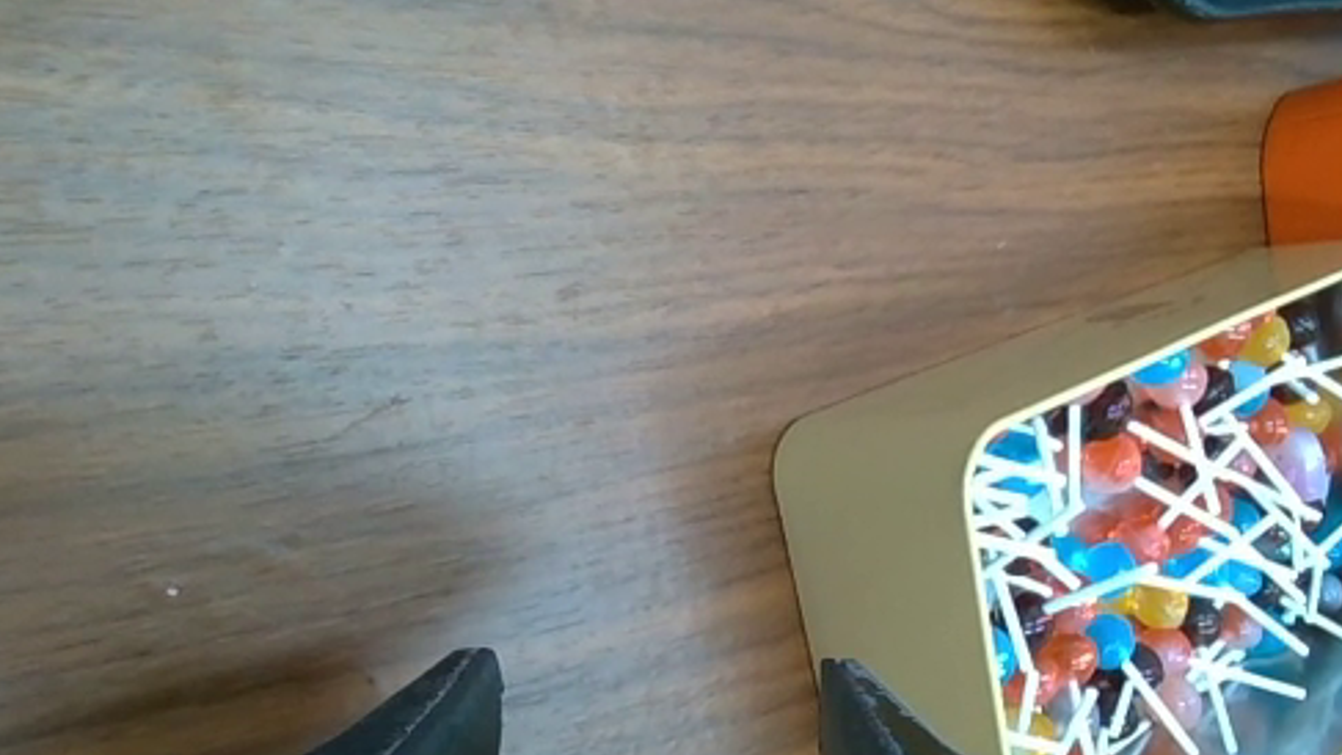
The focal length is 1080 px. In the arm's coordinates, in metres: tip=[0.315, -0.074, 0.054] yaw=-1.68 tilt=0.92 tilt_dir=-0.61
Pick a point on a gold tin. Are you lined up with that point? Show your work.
Gold tin: pixel (880, 522)
Where the gripper would land if lowered straight down: (527, 627)
Offset right in the picture ≈ 0.054 m
Offset up in the picture ≈ 0.019 m
Picture right, in the arm's axes = (cos(yaw), sin(yaw)) = (cos(-1.68), sin(-1.68)) = (-0.109, -0.994)
Picture up, in the arm's axes = (-sin(yaw), cos(yaw)) = (0.994, -0.109)
Move = offset right * picture right + offset up * picture up = 0.054 * (-0.109, -0.994) + 0.019 * (0.994, -0.109) = (0.013, -0.056) m
Goal = tip + move = (0.315, -0.074) + (0.013, -0.056) = (0.328, -0.130) m
Distance to move = sqrt(0.013^2 + (-0.056)^2) = 0.057 m
Lined up (within 0.02 m)? 0.057 >= 0.02, so no
